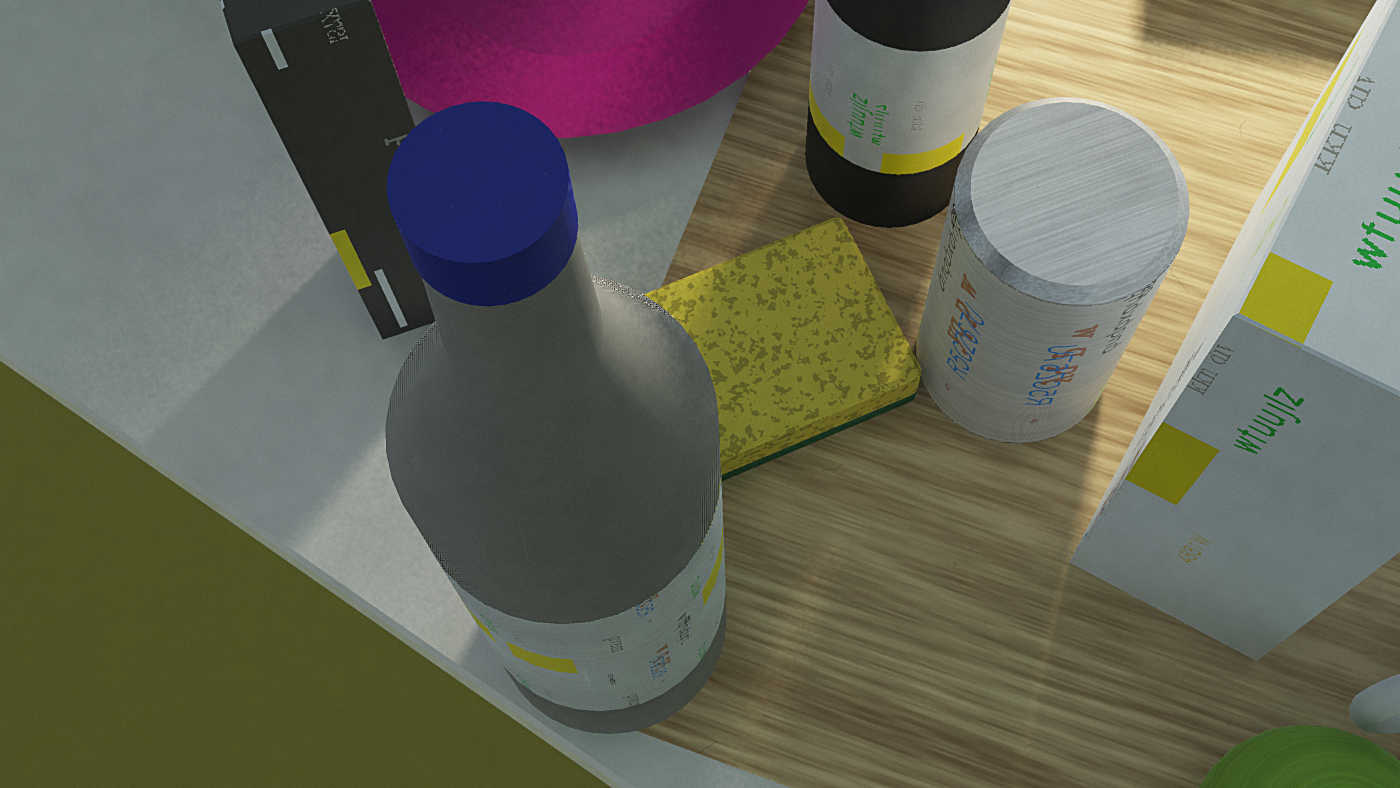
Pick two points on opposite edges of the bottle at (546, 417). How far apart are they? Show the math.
True span ≈ 7.4 cm
Edges: (404, 506), (685, 331)
Apparent span = sqrt((685 - 404)^2 + (506 - 331)^2) = 331 px
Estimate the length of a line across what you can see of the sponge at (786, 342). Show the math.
True span ≈ 6.8 cm
Edges: (748, 252), (826, 436)
Apparent span = sqrt((826 - 748)^2 + (436 - 252)^2) = 200 px
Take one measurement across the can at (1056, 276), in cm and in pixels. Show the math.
True span ≈ 6.4 cm
Edges: (946, 217), (1139, 321)
Apparent span = sqrt((1139 - 946)^2 + (321 - 217)^2) = 219 px
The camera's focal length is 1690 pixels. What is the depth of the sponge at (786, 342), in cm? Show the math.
Distance from the camera = focal length * true span / apparent span = 1690 * 6.8 / 200 = 57.5 cm
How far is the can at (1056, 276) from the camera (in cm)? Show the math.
Distance from the camera = focal length * true span / apparent span = 1690 * 6.4 / 219 = 49.4 cm
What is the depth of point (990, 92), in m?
0.63
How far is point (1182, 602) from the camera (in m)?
0.54
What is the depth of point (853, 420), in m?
0.58
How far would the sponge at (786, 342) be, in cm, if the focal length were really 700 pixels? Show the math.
Distance from the camera = focal length * true span / apparent span = 700 * 6.8 / 200 = 23.8 cm
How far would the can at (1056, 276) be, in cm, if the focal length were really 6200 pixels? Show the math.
Distance from the camera = focal length * true span / apparent span = 6200 * 6.4 / 219 = 181.2 cm
